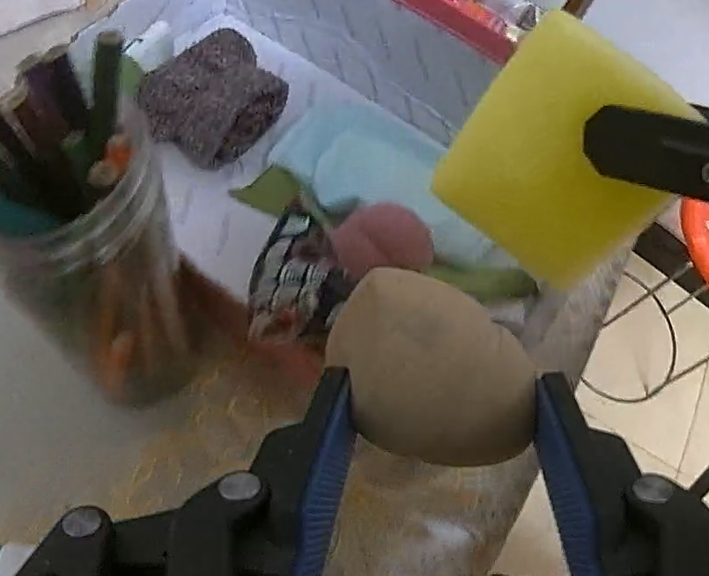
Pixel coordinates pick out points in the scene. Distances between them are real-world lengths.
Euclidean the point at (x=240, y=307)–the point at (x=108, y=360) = 55 millimeters
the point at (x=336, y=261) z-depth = 190 millimeters
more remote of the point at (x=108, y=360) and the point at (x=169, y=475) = the point at (x=169, y=475)
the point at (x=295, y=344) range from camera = 197 millimeters
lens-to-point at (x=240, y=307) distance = 204 millimeters
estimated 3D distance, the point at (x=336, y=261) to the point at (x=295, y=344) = 34 millimeters
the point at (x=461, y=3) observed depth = 803 millimeters
